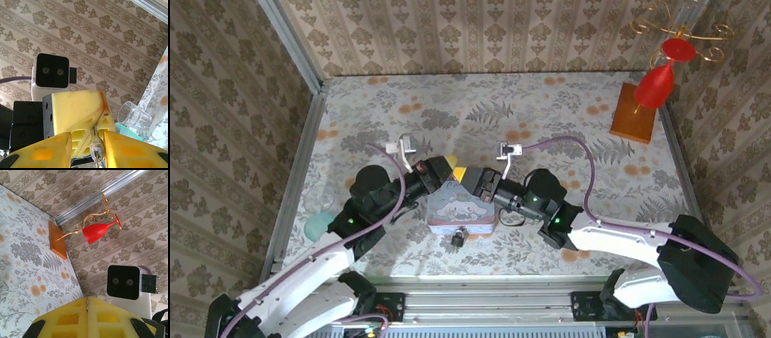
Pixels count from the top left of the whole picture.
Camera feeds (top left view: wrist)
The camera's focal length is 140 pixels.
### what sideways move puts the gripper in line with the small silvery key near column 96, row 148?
0.006 meters to the right

